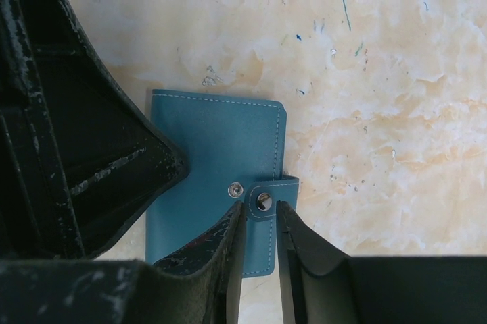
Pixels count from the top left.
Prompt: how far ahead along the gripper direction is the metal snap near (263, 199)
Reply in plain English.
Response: The gripper's remaining advance to be level with the metal snap near (263, 199) is 1.5cm.

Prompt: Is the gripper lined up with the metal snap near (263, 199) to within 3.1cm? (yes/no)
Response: yes

